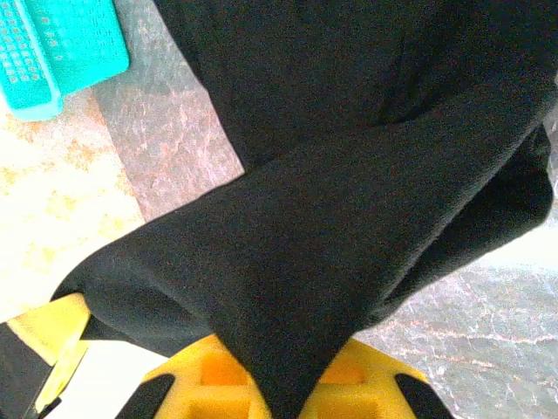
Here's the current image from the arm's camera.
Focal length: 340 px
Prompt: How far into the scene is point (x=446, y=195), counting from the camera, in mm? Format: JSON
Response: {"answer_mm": 110}

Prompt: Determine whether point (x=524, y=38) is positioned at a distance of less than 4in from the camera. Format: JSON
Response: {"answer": false}

